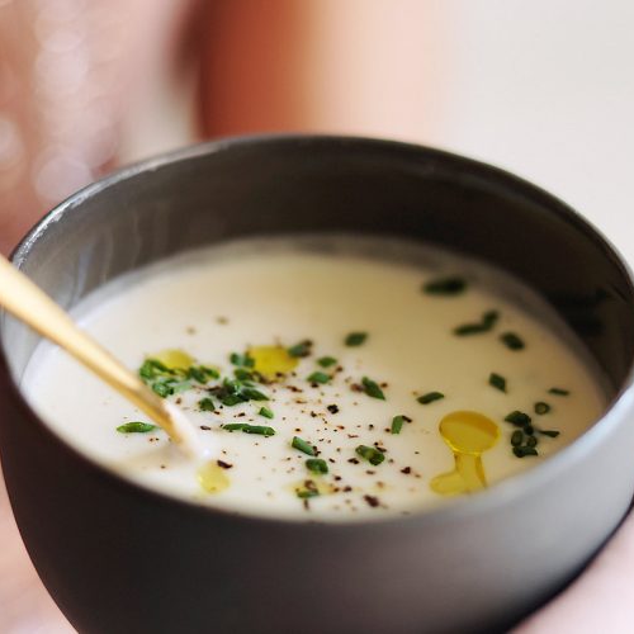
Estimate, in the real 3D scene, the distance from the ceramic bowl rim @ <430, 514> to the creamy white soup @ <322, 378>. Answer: Roughly 0.087 m.
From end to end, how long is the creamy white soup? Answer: around 0.122 m
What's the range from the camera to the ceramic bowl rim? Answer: It's about 0.273 m away.
